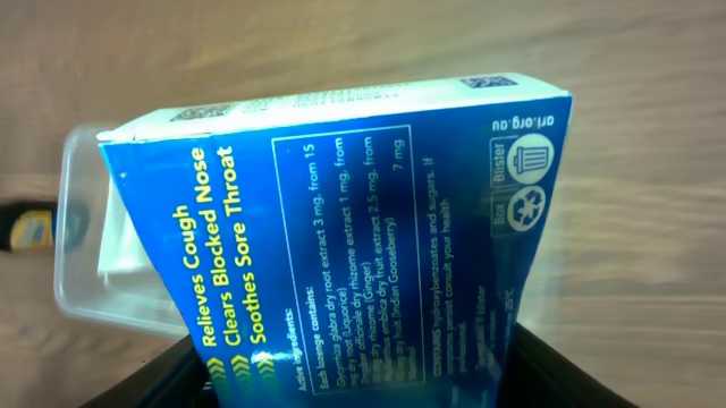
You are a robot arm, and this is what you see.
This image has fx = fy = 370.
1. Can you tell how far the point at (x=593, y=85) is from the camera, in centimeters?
27 centimeters
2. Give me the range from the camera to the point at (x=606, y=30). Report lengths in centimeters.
27 centimeters
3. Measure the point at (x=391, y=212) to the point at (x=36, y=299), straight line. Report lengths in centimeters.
48 centimeters
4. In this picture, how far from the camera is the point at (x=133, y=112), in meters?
0.36 meters
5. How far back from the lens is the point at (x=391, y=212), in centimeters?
6 centimeters
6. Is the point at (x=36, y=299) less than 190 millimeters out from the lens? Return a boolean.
false
